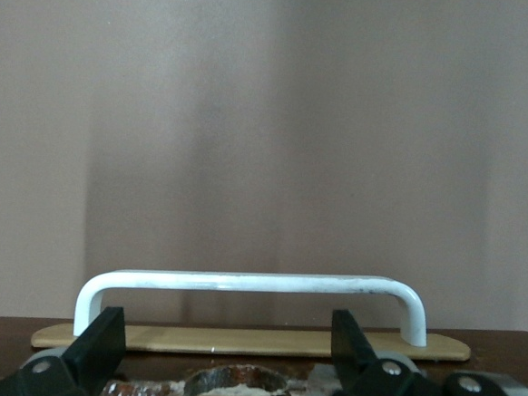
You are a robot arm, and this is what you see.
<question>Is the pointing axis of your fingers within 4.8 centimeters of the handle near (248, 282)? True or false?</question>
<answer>true</answer>
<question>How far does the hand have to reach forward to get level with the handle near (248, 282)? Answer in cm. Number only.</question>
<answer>1.4</answer>
